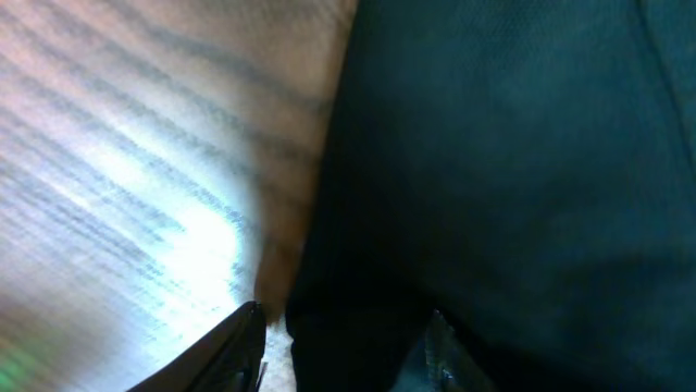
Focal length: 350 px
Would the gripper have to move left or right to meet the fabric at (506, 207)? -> right
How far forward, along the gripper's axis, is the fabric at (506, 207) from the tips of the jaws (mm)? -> 6
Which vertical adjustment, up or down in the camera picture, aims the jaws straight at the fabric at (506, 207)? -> up
